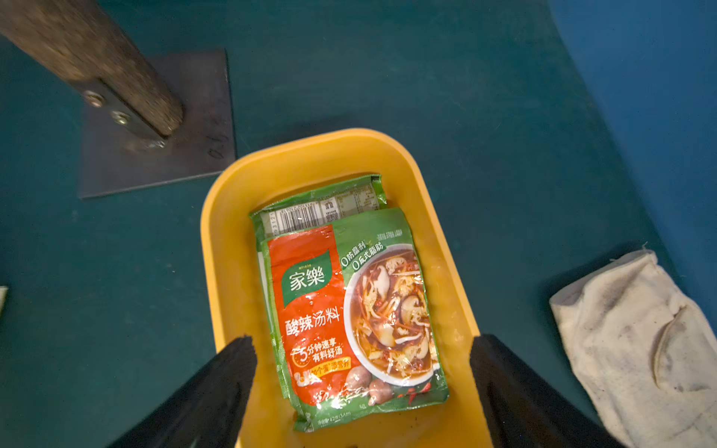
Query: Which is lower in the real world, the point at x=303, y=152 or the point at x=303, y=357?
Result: The point at x=303, y=357 is lower.
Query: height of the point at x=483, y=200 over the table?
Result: Its height is 0.0in.
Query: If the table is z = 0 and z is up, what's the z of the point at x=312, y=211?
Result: It's 1.3in up.
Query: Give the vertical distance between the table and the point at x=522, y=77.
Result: Its height is 0.0in.
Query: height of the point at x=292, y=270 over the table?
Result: Its height is 1.5in.
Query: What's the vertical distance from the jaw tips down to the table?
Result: The tips are 5.4in up.
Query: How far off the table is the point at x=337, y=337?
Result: Its height is 1.3in.
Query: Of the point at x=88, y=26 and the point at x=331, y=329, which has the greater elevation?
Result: The point at x=88, y=26 is higher.
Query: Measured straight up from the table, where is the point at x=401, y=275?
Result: Its height is 1.5in.
